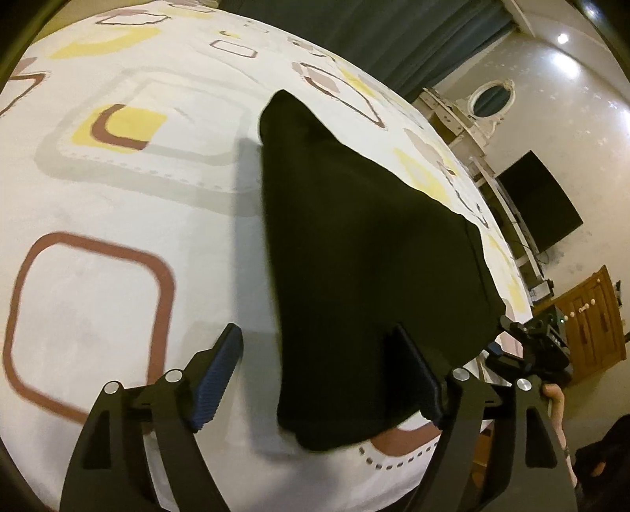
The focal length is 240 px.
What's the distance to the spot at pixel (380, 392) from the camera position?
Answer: 105 mm
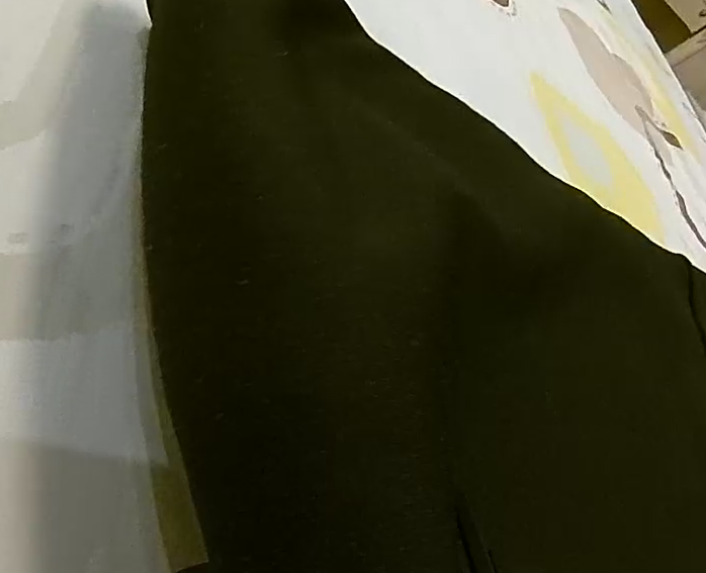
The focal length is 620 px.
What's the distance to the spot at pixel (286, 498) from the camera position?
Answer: 86 mm
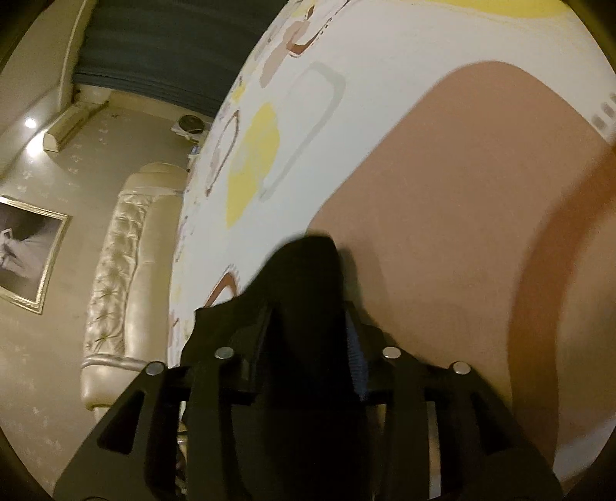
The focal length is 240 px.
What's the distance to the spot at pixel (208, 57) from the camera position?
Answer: 1880 mm
